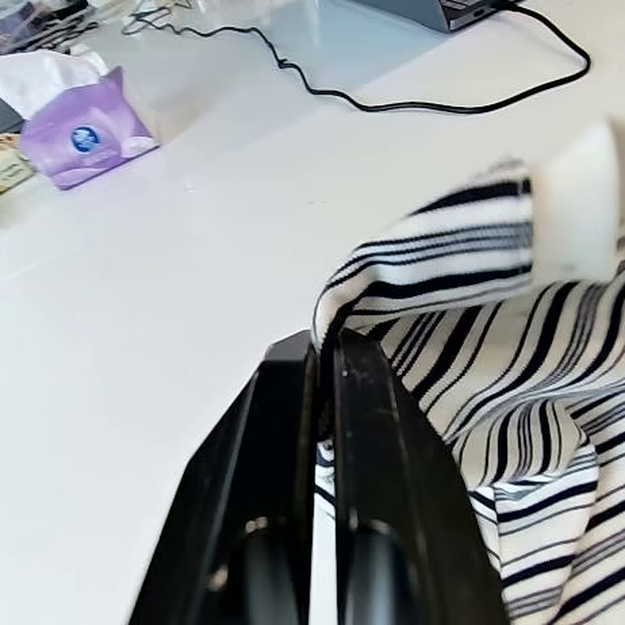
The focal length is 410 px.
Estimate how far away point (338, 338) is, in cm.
7.9
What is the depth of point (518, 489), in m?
0.143
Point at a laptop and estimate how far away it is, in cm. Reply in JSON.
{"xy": [451, 10], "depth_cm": 42.1}
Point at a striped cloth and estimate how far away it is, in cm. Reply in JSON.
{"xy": [598, 409], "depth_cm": 15.0}
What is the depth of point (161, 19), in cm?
75.7
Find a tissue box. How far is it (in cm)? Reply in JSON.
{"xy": [87, 131], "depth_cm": 39.9}
